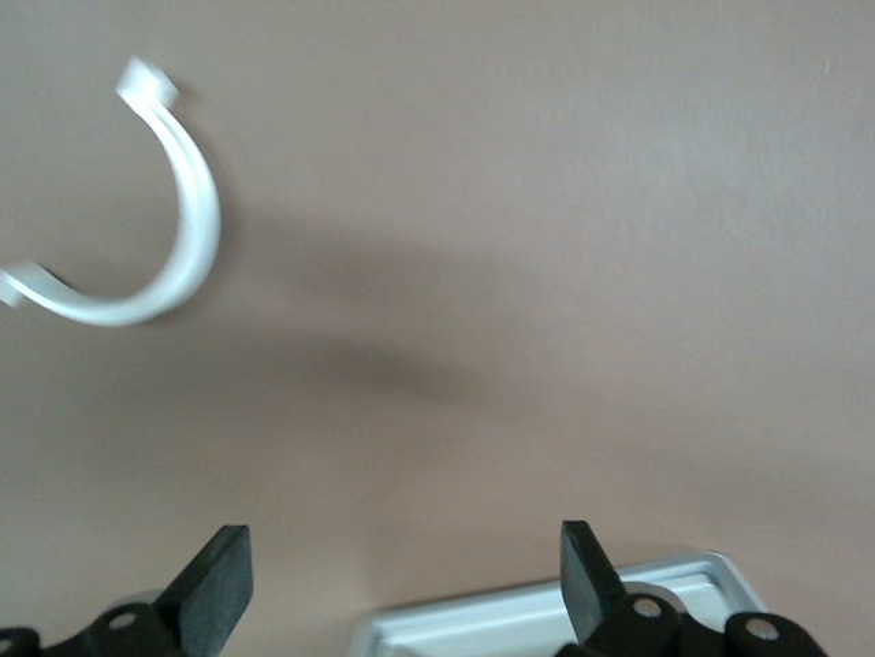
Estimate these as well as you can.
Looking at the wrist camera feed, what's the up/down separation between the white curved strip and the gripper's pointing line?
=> Up: 19.9 centimetres.
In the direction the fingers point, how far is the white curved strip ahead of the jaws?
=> Approximately 17.8 centimetres.
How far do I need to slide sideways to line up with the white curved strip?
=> Left: 17.4 centimetres.
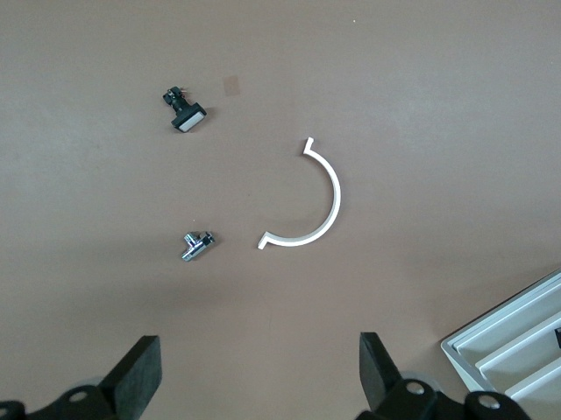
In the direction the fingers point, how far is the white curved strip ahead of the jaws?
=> Approximately 38.8 centimetres.
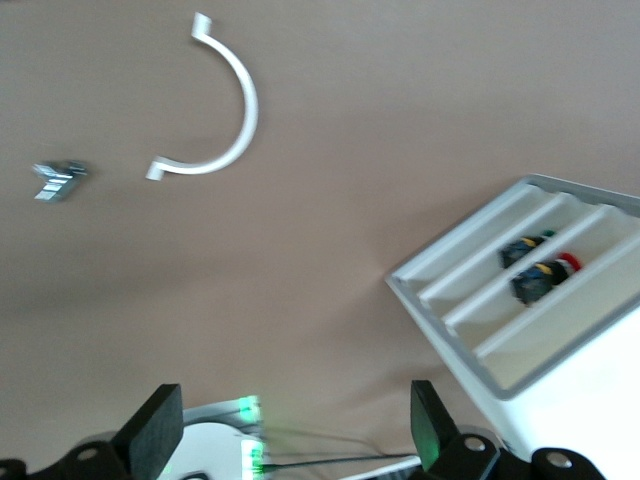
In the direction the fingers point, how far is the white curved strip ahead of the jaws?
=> Approximately 31.5 centimetres.
